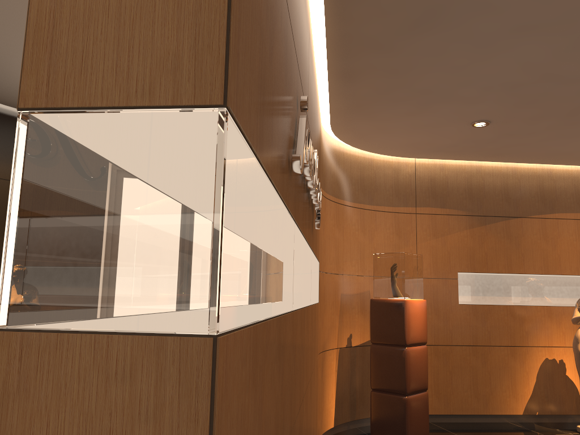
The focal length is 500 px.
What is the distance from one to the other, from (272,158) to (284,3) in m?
0.67

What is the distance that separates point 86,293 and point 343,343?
5.16 metres

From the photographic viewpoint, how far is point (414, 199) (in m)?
6.56

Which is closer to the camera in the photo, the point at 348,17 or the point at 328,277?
the point at 348,17

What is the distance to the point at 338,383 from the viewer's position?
18.5ft

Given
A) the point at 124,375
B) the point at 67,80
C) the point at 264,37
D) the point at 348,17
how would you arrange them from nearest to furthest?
1. the point at 124,375
2. the point at 67,80
3. the point at 264,37
4. the point at 348,17

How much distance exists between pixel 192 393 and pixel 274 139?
0.90 metres

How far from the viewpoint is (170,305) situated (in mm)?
860

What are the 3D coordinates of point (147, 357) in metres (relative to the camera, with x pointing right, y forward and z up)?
(-0.24, 0.85, -0.24)

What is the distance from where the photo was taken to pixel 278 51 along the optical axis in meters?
1.64

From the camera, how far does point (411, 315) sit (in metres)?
5.31

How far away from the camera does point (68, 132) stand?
93 centimetres

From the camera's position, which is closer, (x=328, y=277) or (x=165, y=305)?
(x=165, y=305)

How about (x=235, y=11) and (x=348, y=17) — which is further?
(x=348, y=17)

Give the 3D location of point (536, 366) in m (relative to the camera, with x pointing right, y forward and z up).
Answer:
(3.13, 6.37, -1.89)

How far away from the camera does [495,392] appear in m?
6.27

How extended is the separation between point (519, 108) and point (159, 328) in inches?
186

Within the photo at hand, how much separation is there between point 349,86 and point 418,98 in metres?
0.70

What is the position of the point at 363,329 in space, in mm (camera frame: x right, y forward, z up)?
(890, 6045, -1353)

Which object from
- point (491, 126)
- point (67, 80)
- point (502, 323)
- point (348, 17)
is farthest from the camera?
point (502, 323)

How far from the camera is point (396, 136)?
567 cm

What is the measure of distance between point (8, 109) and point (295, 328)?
4321 millimetres

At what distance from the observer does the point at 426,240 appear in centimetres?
649
